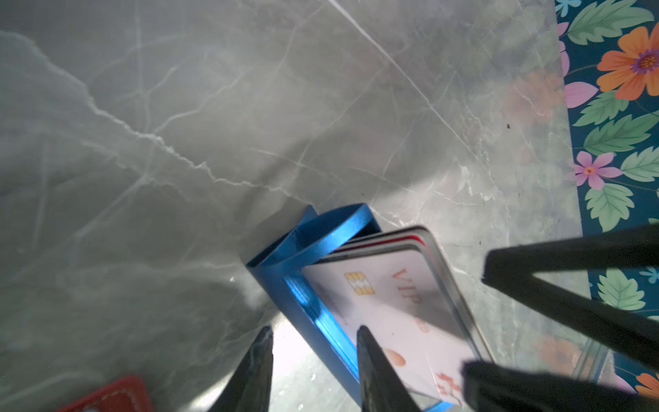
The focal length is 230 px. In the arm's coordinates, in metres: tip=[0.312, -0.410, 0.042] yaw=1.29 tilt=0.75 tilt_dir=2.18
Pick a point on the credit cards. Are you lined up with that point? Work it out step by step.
Credit cards: pixel (392, 302)
Where the gripper would land if lowered vertically: (315, 330)
Offset right in the image ~ 0.017 m
Offset up in the image ~ 0.015 m
Image right, in the arm's axes = (cos(yaw), sin(yaw)) = (cos(1.29), sin(1.29)) = (0.277, 0.961)
Image up, in the arm's axes = (-sin(yaw), cos(yaw)) = (-0.961, 0.277)
Move = offset right * image right + offset up * image up = 0.017 * (0.277, 0.961) + 0.015 * (-0.961, 0.277) = (-0.010, 0.020) m
Goal = tip + move = (0.312, -0.410) + (-0.010, 0.020) = (0.302, -0.390) m
Distance to move = sqrt((-0.010)**2 + 0.020**2) = 0.022 m
Lined up (within 0.02 m)? 0.022 >= 0.02, so no
